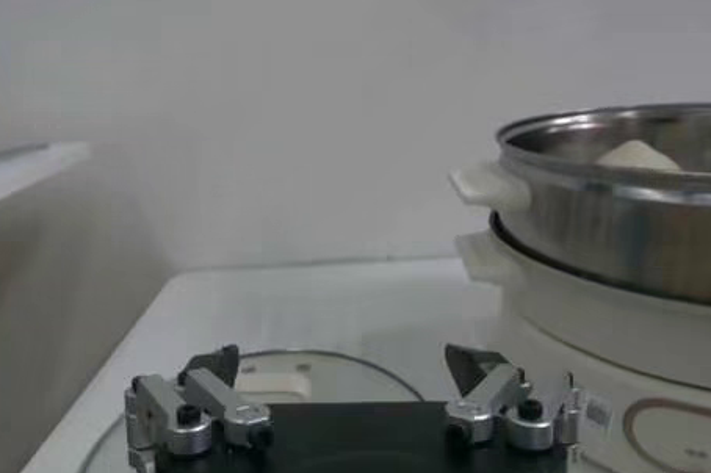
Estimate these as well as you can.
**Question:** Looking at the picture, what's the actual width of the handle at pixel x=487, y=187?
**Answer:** 5.2 cm

